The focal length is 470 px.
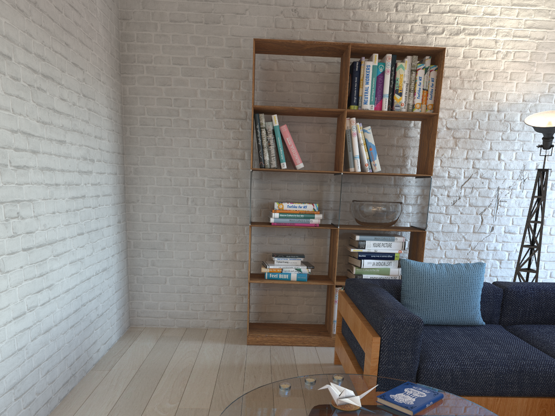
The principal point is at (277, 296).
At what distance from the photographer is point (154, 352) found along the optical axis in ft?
11.3

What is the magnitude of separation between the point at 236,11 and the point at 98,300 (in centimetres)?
235

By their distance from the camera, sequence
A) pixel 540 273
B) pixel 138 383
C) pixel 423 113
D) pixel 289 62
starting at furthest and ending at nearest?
1. pixel 540 273
2. pixel 289 62
3. pixel 423 113
4. pixel 138 383

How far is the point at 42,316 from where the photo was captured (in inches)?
93.6

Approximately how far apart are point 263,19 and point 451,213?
211cm

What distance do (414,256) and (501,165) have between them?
1.05 m

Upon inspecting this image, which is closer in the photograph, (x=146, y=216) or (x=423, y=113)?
(x=423, y=113)

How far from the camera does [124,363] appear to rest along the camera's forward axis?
3221 millimetres

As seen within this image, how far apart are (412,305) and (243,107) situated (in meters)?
2.03

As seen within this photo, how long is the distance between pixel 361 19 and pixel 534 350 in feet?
8.82

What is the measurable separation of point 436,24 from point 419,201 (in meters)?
1.33

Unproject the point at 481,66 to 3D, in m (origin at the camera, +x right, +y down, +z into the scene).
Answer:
(1.57, -1.78, 3.66)

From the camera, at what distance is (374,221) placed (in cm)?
355

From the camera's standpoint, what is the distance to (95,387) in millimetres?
2837

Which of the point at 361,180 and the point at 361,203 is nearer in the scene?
the point at 361,203

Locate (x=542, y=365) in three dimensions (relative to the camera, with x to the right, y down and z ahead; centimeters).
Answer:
(131, 35, 234)

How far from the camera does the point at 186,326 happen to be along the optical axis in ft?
13.3

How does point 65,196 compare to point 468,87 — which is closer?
point 65,196

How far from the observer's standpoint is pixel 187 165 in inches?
148

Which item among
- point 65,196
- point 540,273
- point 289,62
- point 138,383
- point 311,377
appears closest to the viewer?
point 311,377

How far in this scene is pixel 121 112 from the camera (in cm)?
362

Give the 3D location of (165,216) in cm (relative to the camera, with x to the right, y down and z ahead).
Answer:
(-91, -64, 384)

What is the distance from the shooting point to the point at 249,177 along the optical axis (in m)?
3.79
